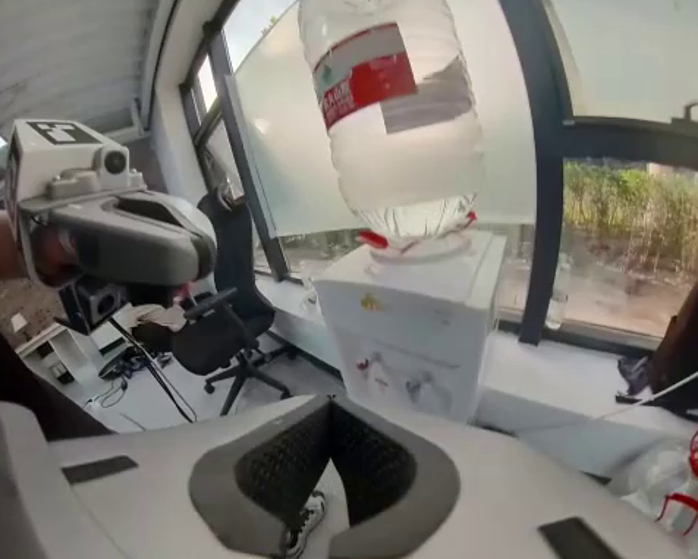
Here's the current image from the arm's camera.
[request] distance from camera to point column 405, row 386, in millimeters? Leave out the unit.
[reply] 404
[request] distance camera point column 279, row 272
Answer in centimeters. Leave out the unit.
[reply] 183
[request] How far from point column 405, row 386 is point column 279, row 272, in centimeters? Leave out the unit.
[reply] 162
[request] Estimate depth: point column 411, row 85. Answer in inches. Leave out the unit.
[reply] 8
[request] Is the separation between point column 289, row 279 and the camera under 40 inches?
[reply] no
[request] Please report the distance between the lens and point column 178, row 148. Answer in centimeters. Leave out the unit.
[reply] 177
